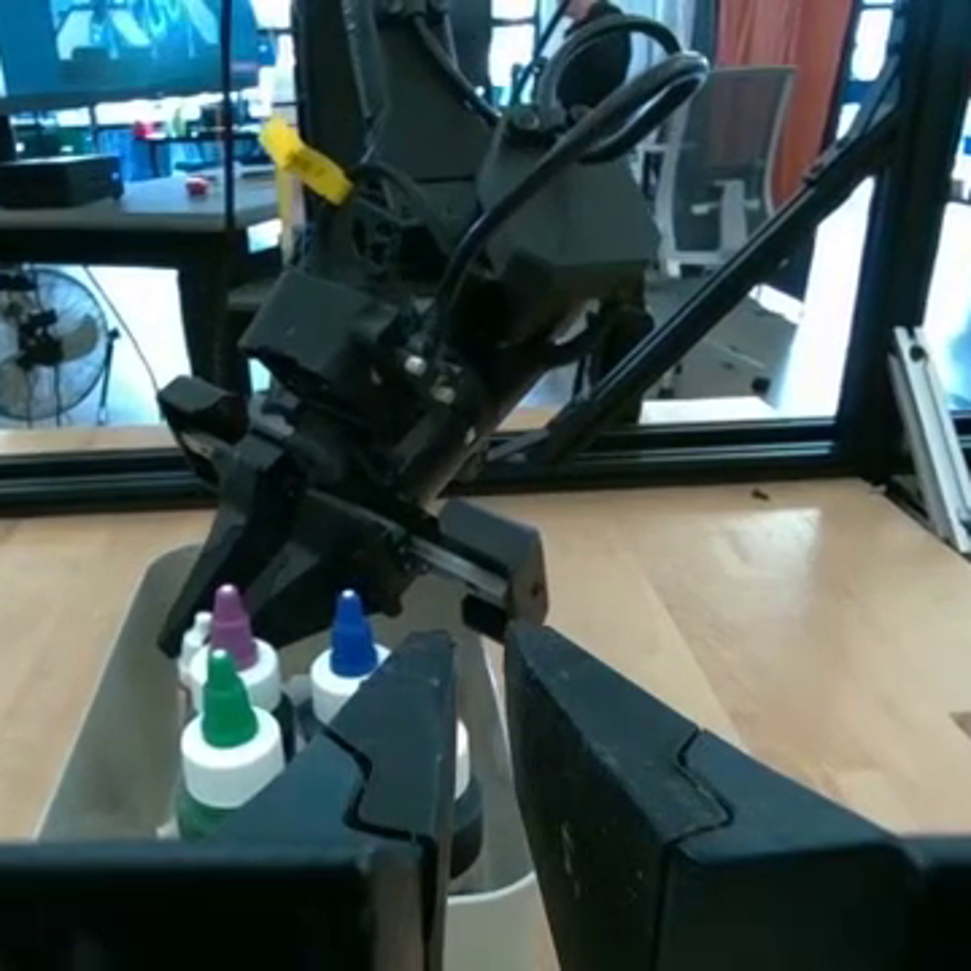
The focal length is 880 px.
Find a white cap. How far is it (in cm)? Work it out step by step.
Position in the image: (230, 772)
Endpoints: (185, 767), (281, 754)
Span in pixels = sqrt((281 - 185)^2 + (767 - 754)^2) = 97 px
Actual span ≈ 2.5 cm
Distance = focal length * actual span / span in pixels = 880 * 2.5 / 97 = 22.7 cm
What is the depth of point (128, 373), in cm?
331.2
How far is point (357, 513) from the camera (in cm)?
30.1
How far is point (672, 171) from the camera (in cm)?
313.5
